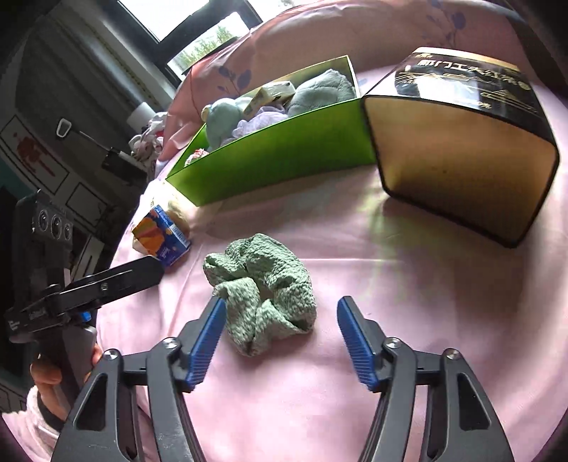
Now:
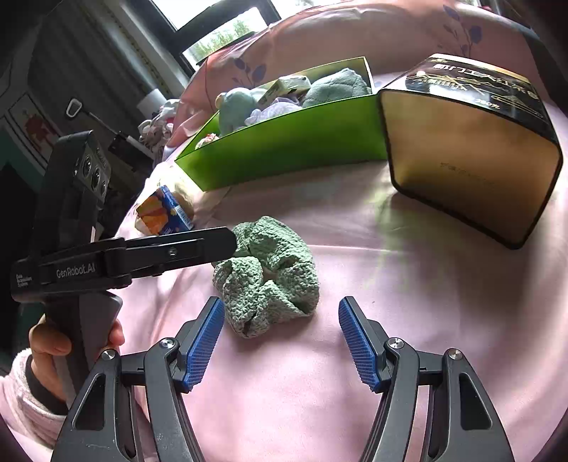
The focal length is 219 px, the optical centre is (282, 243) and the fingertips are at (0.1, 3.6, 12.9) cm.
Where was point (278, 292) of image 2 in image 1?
[275, 313]
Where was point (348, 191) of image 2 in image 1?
[339, 200]
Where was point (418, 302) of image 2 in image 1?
[414, 311]
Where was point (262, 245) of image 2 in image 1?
[259, 264]
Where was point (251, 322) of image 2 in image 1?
[251, 342]
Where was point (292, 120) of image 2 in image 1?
[278, 130]
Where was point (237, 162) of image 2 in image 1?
[227, 176]
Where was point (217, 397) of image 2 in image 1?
[224, 411]
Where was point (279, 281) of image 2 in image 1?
[277, 300]
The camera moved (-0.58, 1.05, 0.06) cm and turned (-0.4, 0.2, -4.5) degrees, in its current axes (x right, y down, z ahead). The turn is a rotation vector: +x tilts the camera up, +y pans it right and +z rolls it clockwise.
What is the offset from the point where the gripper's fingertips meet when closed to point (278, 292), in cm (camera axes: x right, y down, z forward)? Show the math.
In image 1: (275, 313)
Lens distortion: too large to triangulate
Depth: about 13.0 cm
Right of the camera = (x - centre x) * depth / focal length = (278 - 282) * 13.0 / 219 = -0.2 cm
Down from the camera = (y - centre y) * depth / focal length = (292 - 243) * 13.0 / 219 = 2.9 cm
From the fingertips = (right, down, depth) - fingertips = (-0.2, 2.9, 13.0) - (0.1, 3.6, 12.9) = (-0.3, -0.7, 0.1) cm
Would the fingertips close on that exact spot? yes
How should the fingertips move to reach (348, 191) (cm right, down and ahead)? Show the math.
In image 1: (339, 200)
Lens distortion: small
Without the rotation = (339, 200) rotated by (0.4, -0.2, 4.5) degrees = (342, 203)
Disparity in y = 203 - 191 = 12 px
Pixels from centre = 203 - 243 = -40 px
Depth = (focal length * move down - pixels from centre * move ahead) / disparity = (219 * 1.05 - (-40) * 0.06) / 12 = (229.95 - (-2.4)) / 12 = 232.35 / 12 = 19.4 cm
Right of the camera: about 6.1 cm
Down from the camera: about -4.8 cm
From the fingertips = (right, down, depth) - fingertips = (6.1, -4.8, 19.4) - (0.1, 3.6, 12.9) = (6.0, -8.4, 6.5) cm
Would the fingertips close on that exact spot? no
